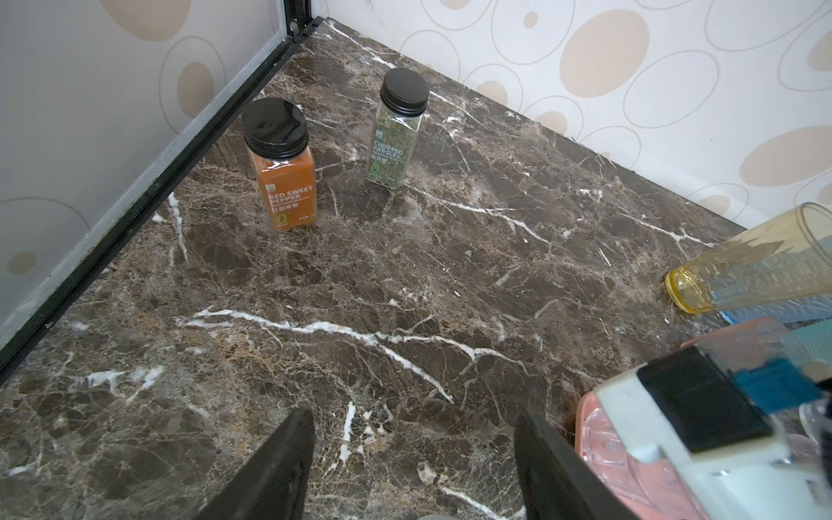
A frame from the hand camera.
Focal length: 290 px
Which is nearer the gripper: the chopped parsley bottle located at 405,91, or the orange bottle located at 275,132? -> orange bottle
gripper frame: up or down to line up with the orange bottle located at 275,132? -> up
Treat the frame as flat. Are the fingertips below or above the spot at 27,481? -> above
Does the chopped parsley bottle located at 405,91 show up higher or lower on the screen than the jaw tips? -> higher
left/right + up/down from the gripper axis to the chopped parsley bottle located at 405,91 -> left: 0.3 cm, up: 9.7 cm
